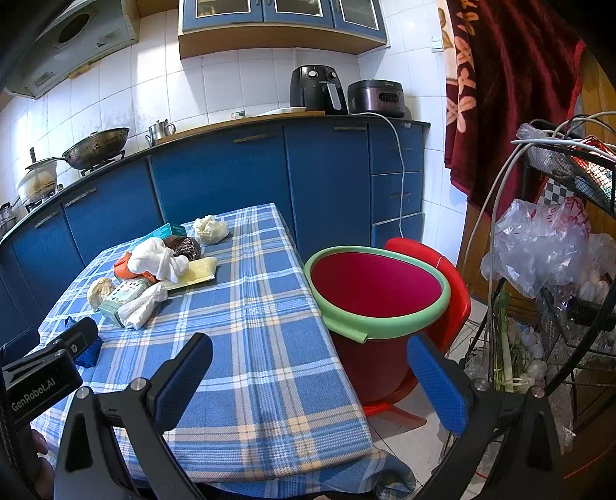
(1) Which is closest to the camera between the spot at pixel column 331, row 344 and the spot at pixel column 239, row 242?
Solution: the spot at pixel column 331, row 344
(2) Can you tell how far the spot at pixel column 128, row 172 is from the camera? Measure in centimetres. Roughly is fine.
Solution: 55 centimetres
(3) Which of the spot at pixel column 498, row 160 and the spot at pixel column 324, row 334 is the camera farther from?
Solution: the spot at pixel column 498, row 160
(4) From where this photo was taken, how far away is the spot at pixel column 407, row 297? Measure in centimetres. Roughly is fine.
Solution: 46 centimetres
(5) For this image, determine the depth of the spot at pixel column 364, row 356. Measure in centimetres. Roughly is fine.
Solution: 31 centimetres
